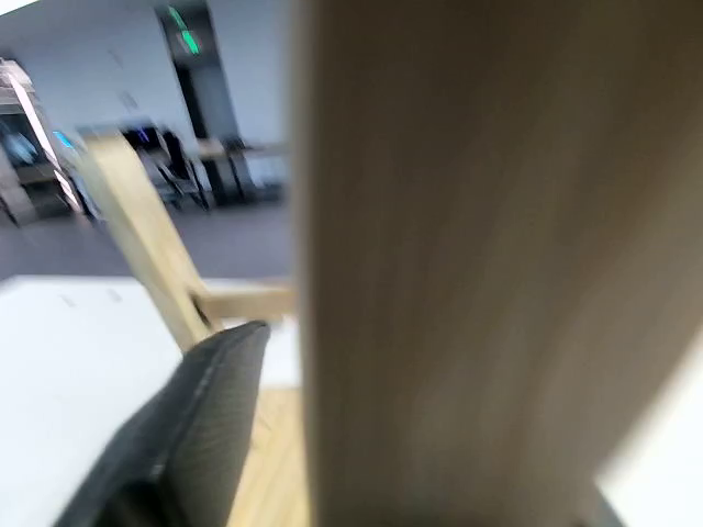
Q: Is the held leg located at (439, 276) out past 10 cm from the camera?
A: No
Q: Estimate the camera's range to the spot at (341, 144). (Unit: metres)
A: 0.060 m
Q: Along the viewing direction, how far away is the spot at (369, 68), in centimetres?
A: 5.4 cm
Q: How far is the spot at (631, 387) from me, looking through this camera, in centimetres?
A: 6.5 cm
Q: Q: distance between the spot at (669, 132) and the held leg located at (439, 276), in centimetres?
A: 4.1 cm
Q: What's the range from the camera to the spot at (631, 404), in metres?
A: 0.066 m
